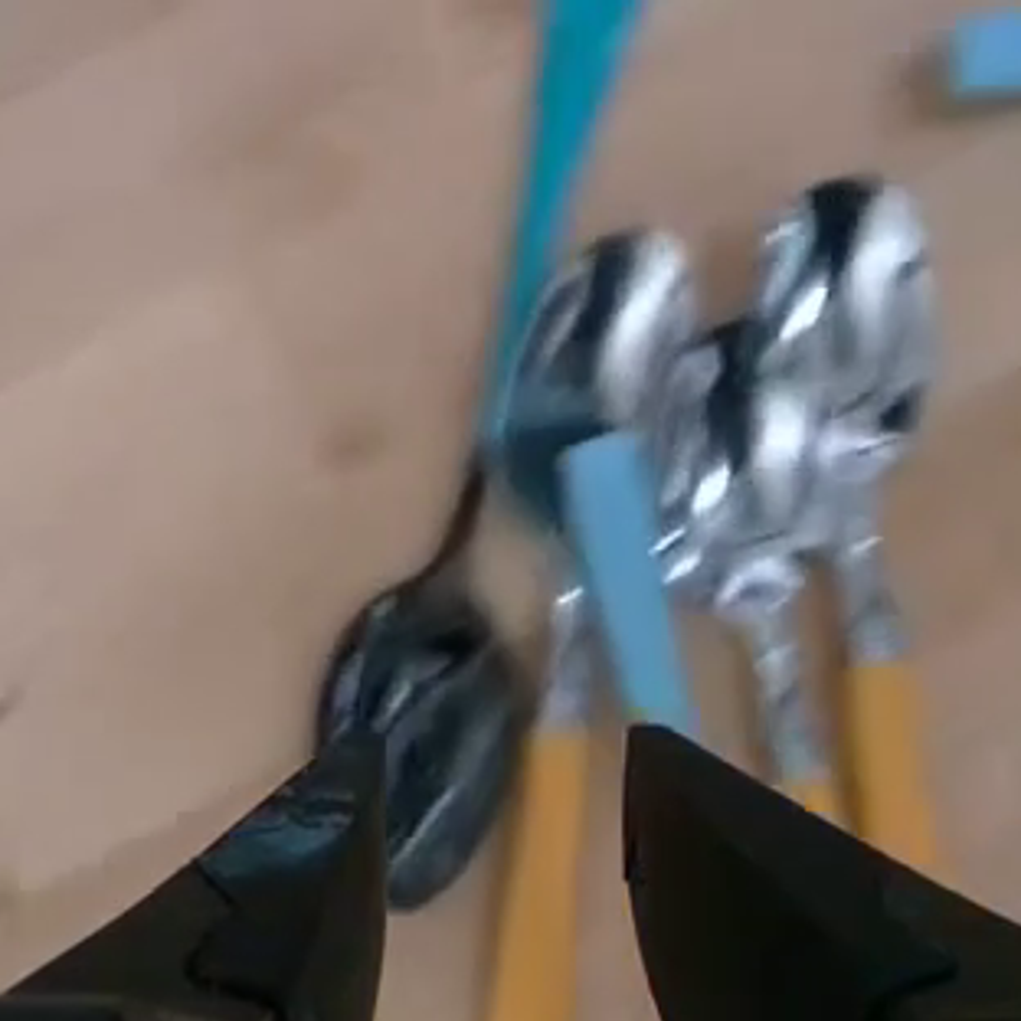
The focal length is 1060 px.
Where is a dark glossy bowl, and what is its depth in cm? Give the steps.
Pixel: (420, 708)
Edges: (374, 601), (480, 844)
Span in the image = sqrt((480 - 374)**2 + (844 - 601)**2) = 265 px
Physical span ~ 5.3 cm
Depth = focal length * physical span / span in the image = 1060 * 5.3 / 265 = 21.2 cm
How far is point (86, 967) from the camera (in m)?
0.061
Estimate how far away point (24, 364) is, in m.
0.208
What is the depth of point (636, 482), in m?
0.207
